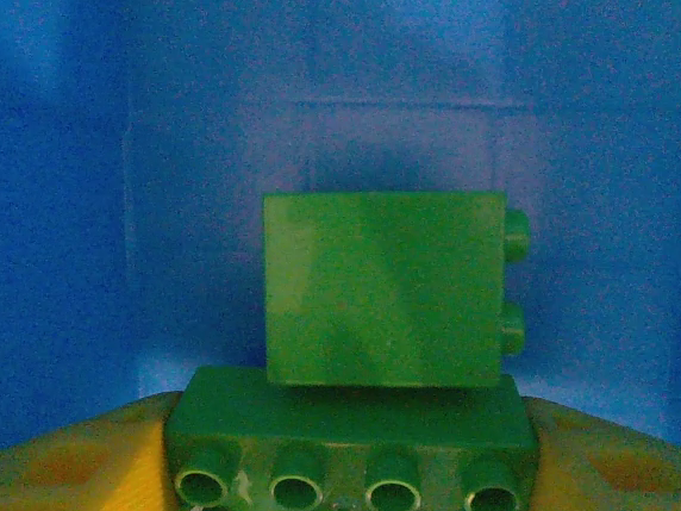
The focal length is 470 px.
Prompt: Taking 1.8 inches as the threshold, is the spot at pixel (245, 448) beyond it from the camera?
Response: yes

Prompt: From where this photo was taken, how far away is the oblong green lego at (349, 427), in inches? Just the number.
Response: 3.0

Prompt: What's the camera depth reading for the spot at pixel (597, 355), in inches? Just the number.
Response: 4.1

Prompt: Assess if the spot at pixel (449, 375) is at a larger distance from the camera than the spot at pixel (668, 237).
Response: no

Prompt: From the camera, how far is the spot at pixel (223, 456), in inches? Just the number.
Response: 3.1

